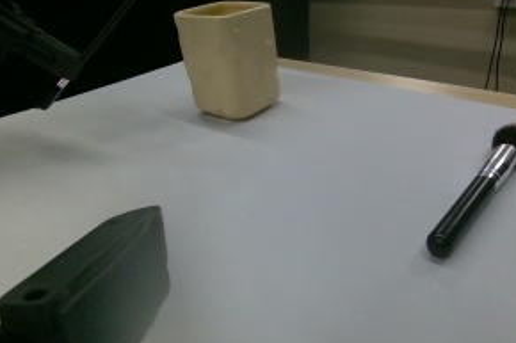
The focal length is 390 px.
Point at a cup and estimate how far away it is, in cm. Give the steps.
Position in the image: (228, 59)
Edges: (186, 67), (276, 54)
Apparent size = √((276 - 186)² + (67 - 54)²) = 91 px
Actual size ≈ 9.7 cm
Distance = focal length · actual size / apparent size = 390 · 9.7 / 91 = 41.6 cm
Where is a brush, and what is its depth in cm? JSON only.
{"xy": [479, 189], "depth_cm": 26.4}
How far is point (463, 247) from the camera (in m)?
0.241
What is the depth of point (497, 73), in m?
1.393
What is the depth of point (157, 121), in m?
0.440
